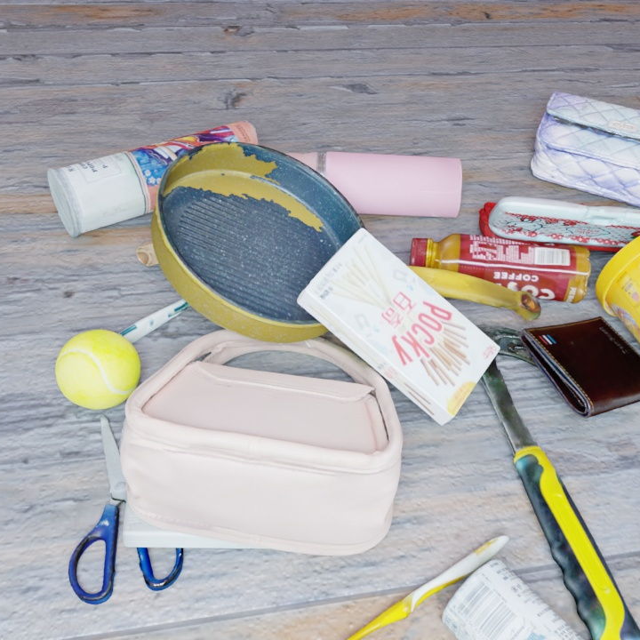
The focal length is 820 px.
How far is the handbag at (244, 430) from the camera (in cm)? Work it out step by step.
Opposite edges: (119, 442), (402, 442)
Actual size across the view ≈ 22.0 cm
Size in the image = 402 - 119 = 283 px
Depth = focal length · actual size / size in the image = 820 · 22.0 / 283 = 63.7 cm
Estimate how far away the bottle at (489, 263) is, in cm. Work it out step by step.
Opposite edges: (409, 256), (588, 277)
Actual size across the view ≈ 17.9 cm
Size in the image = √((588 - 409)² + (277 - 256)²) = 180 px
Depth = focal length · actual size / size in the image = 820 · 17.9 / 180 = 81.5 cm
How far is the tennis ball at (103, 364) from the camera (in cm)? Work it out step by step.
Opposite edges: (55, 369), (140, 369)
Actual size across the view ≈ 7.0 cm
Size in the image = 140 - 55 = 85 px
Depth = focal length · actual size / size in the image = 820 · 7.0 / 85 = 67.5 cm
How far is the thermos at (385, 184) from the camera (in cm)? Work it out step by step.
Opposite edges: (288, 153), (461, 162)
Actual size across the view ≈ 18.6 cm
Size in the image = √((461 - 288)² + (162 - 153)²) = 173 px
Depth = focal length · actual size / size in the image = 820 · 18.6 / 173 = 88.2 cm
